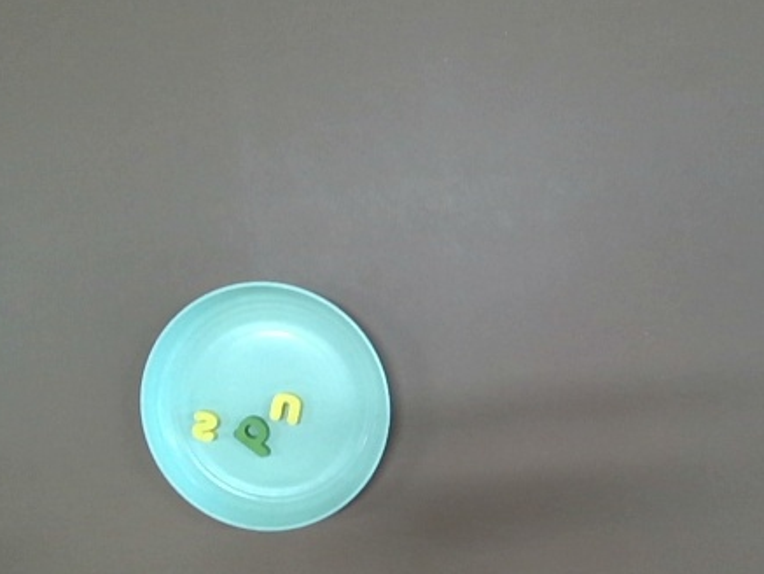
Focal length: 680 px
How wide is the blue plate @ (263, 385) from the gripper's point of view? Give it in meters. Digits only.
0.198
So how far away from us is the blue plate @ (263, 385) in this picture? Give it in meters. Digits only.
0.554
